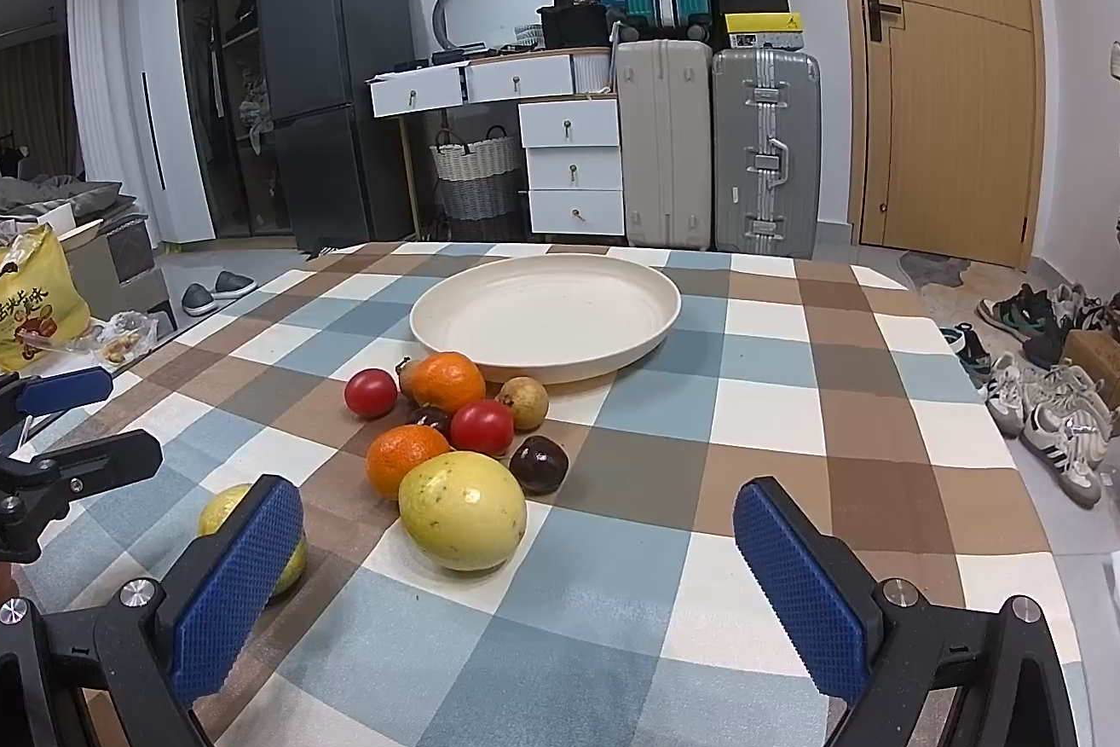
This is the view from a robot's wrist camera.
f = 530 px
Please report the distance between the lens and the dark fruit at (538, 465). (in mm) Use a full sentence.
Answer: Measured from the camera, the dark fruit at (538, 465) is 235 mm away.
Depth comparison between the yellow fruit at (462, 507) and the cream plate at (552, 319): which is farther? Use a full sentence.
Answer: Given the yellow fruit at (462, 507) and the cream plate at (552, 319), the farther one from the lens is the cream plate.
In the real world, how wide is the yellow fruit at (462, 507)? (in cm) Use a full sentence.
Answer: Side to side, the width of the yellow fruit at (462, 507) is about 4.8 cm.
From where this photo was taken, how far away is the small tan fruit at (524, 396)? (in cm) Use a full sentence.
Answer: The small tan fruit at (524, 396) lies at roughly 27.8 cm from the camera.
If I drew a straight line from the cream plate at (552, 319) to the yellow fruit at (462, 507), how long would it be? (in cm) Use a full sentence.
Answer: The cream plate at (552, 319) and the yellow fruit at (462, 507) are 23.8 cm apart.
